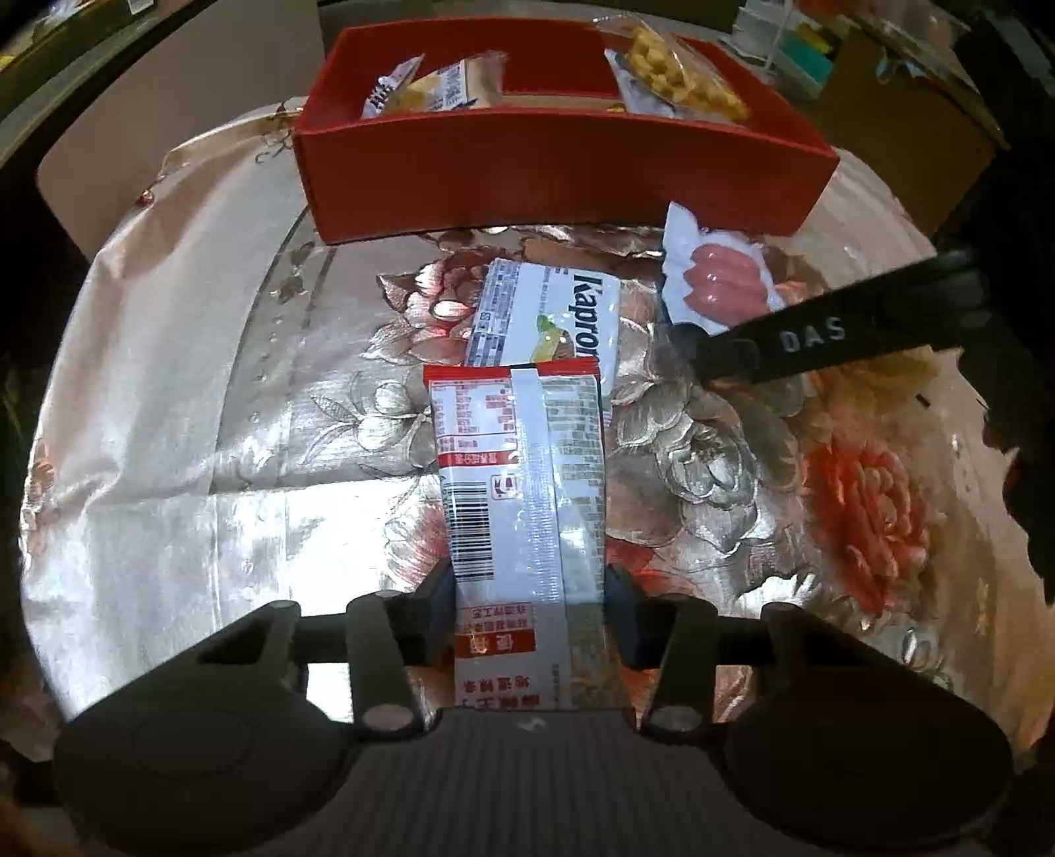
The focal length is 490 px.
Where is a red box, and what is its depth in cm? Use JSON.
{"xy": [562, 171], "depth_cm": 20.1}
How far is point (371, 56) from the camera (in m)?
0.246
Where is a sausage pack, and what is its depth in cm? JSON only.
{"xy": [721, 279], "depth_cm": 21.3}
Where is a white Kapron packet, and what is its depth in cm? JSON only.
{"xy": [555, 310], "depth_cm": 18.8}
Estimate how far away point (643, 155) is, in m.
0.196
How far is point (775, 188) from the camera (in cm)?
21.8
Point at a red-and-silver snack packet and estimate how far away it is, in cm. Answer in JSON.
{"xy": [521, 461], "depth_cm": 15.1}
